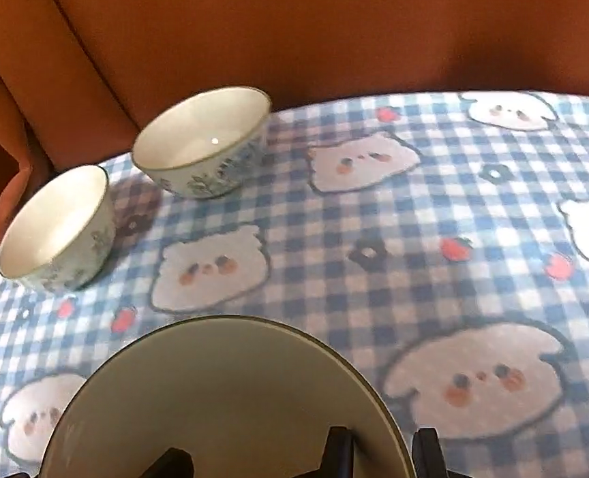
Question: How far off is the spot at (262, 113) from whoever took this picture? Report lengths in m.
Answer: approx. 0.350 m

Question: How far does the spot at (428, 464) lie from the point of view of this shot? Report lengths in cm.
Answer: approx. 8.2 cm

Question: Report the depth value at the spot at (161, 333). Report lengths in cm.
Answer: approx. 12.8 cm

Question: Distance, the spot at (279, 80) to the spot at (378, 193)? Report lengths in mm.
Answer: approx. 187 mm

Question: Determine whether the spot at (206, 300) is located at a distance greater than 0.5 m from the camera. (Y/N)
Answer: N

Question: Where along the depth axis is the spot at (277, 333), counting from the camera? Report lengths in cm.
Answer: approx. 11.6 cm

